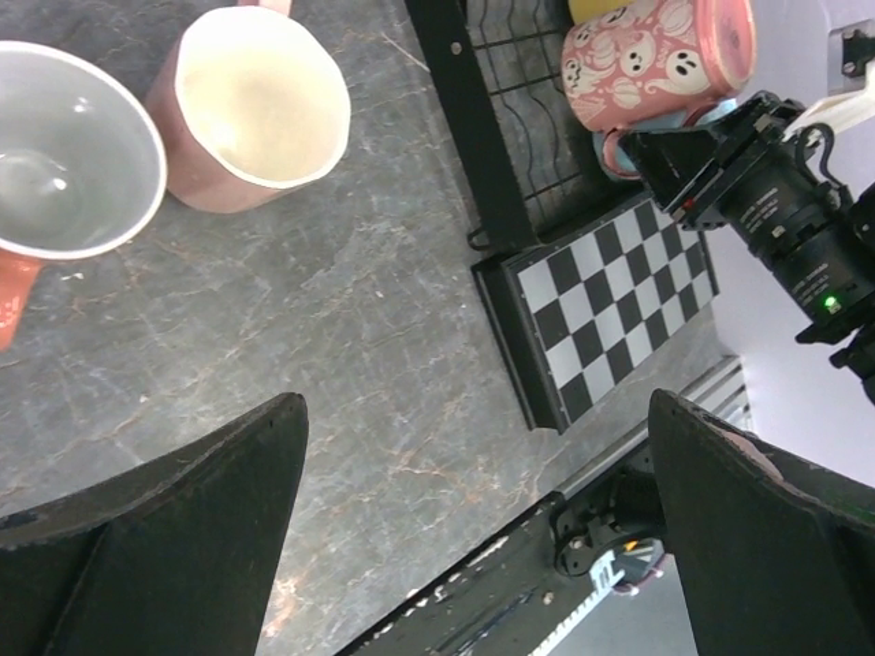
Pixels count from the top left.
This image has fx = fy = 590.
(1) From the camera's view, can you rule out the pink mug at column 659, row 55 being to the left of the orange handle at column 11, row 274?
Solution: yes
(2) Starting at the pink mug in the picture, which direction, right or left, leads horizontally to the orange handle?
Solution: left
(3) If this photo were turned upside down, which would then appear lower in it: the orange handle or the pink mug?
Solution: the pink mug
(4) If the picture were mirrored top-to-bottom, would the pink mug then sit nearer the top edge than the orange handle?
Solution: no
